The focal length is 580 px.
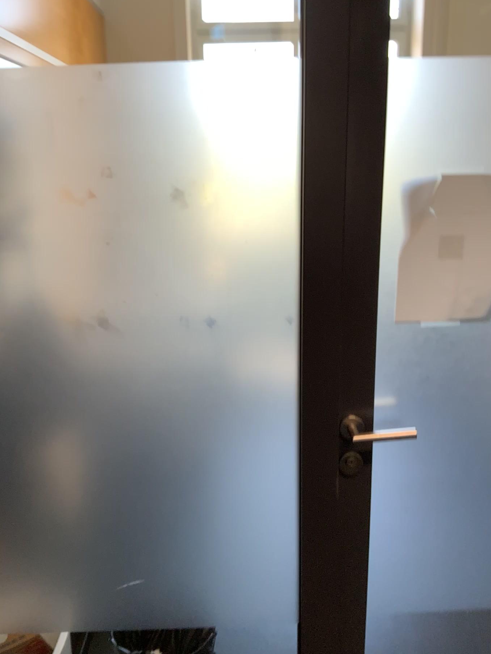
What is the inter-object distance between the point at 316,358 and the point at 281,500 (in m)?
0.36

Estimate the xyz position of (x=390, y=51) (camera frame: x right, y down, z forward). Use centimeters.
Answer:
(26, -50, 106)

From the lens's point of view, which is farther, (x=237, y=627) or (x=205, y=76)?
(x=237, y=627)

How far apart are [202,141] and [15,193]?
0.37m

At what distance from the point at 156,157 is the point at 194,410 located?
0.52 m

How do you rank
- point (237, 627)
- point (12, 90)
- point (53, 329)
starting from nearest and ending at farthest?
point (12, 90), point (53, 329), point (237, 627)

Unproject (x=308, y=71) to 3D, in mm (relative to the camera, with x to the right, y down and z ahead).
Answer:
(111, -452, 1022)

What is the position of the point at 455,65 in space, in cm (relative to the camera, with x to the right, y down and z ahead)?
(39, -49, 109)

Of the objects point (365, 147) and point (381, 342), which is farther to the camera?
point (381, 342)

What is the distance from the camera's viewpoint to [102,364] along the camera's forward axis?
1206mm

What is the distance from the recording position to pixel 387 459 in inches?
52.1

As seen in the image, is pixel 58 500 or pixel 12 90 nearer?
pixel 12 90

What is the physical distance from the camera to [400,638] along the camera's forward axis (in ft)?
6.41

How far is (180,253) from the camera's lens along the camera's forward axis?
1146mm

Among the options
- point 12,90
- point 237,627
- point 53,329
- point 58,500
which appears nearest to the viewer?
point 12,90

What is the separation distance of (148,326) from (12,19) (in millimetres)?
2172

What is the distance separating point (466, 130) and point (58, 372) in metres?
0.94

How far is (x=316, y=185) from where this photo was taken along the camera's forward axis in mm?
1083

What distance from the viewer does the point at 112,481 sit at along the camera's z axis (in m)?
1.28

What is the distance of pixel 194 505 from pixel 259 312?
472 mm

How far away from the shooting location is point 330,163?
1.07 metres

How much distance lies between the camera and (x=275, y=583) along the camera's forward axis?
4.44 ft

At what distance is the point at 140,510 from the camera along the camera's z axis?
130 centimetres
